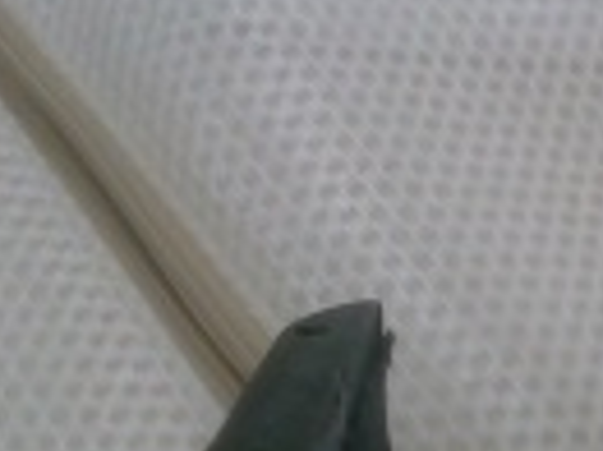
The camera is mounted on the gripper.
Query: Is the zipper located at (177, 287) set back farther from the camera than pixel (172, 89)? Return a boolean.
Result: false
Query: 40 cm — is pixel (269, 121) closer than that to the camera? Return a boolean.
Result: true
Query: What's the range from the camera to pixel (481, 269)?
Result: about 17.1 cm
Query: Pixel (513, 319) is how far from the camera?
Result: about 16.3 cm
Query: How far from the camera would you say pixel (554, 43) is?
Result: about 20.4 cm
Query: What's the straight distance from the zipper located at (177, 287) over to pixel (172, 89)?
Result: about 4.6 cm
